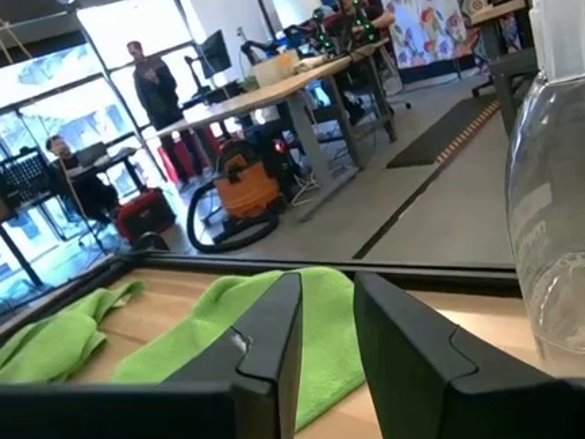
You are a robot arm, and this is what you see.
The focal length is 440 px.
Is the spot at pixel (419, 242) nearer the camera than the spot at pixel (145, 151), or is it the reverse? spot at pixel (419, 242)
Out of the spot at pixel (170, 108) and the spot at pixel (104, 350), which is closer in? spot at pixel (104, 350)
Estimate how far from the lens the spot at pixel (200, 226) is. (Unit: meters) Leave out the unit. 3.71
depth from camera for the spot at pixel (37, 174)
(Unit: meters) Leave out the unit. 3.92
